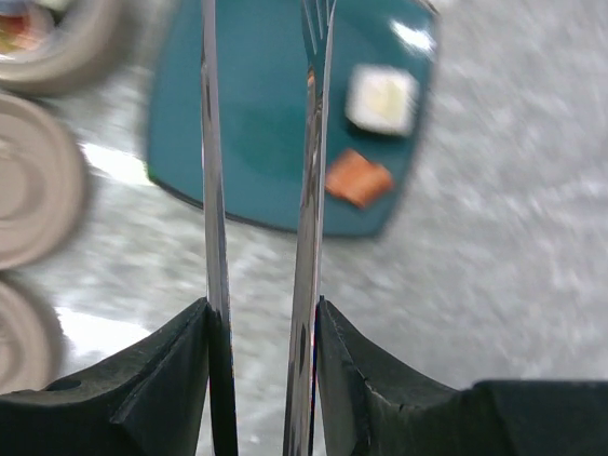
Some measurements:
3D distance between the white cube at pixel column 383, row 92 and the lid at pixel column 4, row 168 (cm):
25.1
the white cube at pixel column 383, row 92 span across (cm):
4.5
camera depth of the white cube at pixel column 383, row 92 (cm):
27.6
